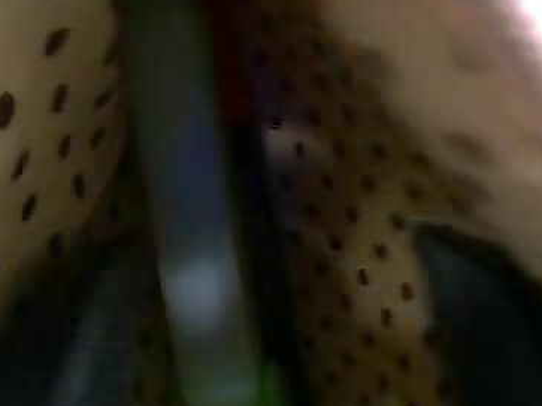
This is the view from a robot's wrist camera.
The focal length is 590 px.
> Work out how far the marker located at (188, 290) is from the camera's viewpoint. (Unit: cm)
11.5
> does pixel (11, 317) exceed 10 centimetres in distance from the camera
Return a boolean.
false
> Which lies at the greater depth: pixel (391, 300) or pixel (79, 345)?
pixel (391, 300)
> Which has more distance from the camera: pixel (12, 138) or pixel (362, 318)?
pixel (362, 318)
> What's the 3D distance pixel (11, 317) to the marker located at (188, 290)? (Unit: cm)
4.6
